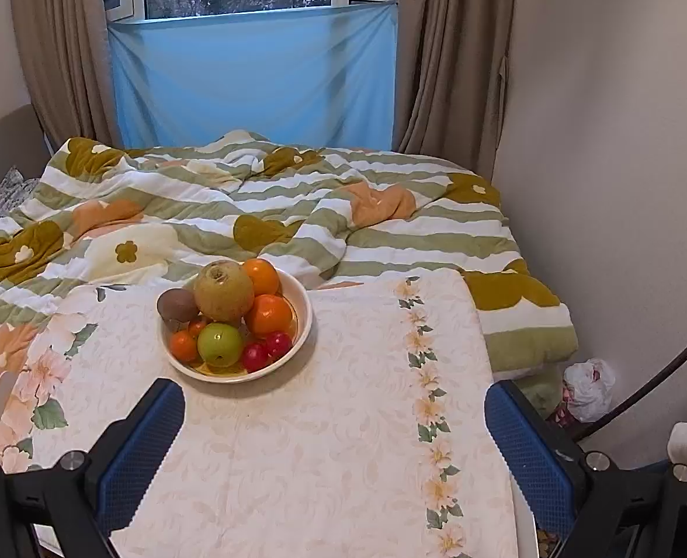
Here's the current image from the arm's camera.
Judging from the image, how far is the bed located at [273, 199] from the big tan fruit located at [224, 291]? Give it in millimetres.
748 mm
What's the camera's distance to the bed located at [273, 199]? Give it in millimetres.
1073 mm
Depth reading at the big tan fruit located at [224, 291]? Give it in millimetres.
376 mm
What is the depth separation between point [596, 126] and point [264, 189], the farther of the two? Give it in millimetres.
429 mm
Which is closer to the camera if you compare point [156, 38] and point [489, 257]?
point [489, 257]
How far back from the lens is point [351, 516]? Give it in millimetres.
291 mm
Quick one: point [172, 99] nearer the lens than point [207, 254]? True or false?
false
